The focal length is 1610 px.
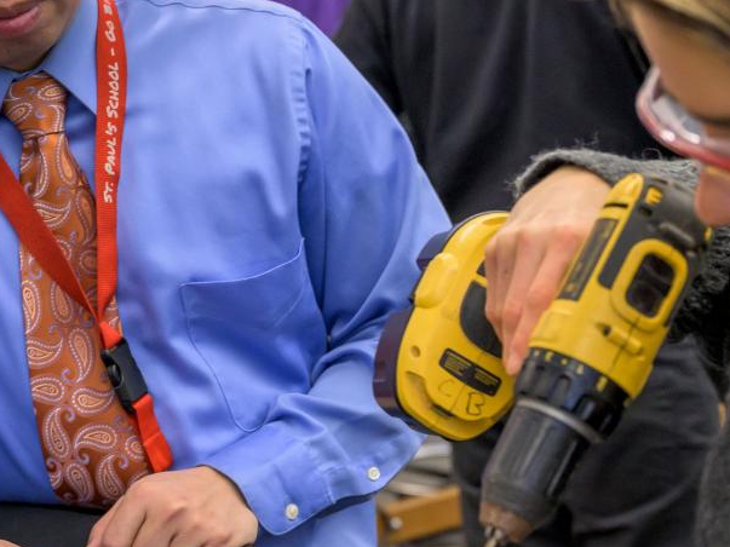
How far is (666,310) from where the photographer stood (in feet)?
3.74

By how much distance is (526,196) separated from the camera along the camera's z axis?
132 cm

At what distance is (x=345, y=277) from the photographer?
1721mm

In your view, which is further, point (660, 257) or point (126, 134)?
point (126, 134)

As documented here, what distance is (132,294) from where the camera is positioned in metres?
1.60

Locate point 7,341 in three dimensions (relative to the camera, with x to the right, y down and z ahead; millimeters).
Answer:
(-350, 67, 1570)

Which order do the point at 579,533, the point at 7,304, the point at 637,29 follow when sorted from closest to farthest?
the point at 637,29 < the point at 7,304 < the point at 579,533

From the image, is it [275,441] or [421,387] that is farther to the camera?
[275,441]

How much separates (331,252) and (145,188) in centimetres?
22

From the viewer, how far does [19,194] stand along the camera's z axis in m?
1.59

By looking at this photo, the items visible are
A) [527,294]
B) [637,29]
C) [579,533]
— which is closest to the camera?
[637,29]

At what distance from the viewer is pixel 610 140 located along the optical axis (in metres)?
2.72

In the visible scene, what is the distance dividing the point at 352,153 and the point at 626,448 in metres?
1.14

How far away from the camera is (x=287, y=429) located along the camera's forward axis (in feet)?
5.26

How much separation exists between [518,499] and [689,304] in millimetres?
323

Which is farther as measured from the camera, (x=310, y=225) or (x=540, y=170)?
(x=310, y=225)

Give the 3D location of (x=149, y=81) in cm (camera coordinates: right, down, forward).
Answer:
(-23, -20, 167)

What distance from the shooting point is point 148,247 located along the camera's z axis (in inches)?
62.8

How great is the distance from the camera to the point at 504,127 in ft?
9.28

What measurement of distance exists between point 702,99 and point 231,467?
75 cm

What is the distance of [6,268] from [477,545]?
5.37 feet

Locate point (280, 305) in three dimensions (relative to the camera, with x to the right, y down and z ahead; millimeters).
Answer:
(-87, 33, 1652)

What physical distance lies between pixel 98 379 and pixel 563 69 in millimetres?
1363
